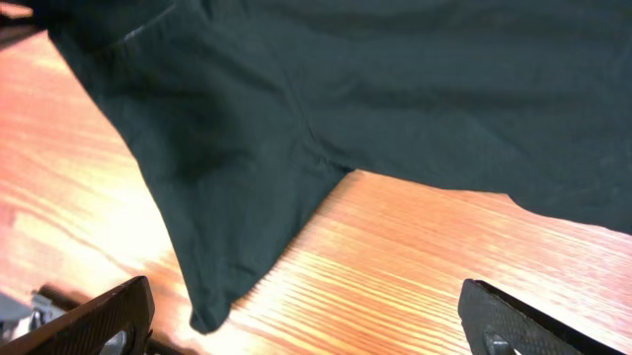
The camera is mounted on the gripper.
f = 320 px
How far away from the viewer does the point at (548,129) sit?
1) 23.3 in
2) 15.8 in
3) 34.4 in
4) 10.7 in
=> 4)
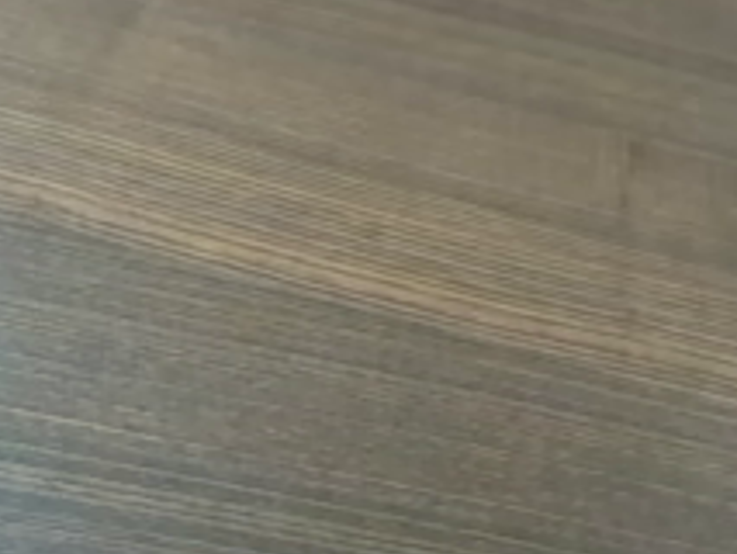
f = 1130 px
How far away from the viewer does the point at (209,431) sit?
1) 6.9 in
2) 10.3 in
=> 2)
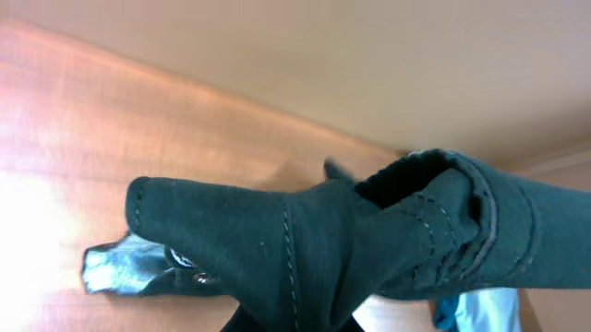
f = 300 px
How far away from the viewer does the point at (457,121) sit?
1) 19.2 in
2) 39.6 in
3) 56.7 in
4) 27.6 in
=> 4)
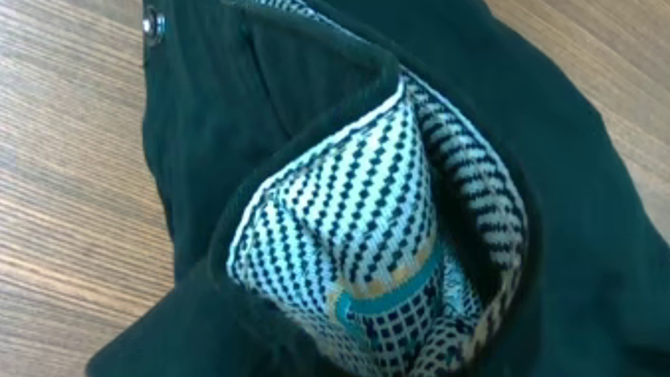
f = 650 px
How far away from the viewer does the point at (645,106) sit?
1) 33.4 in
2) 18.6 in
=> 2)
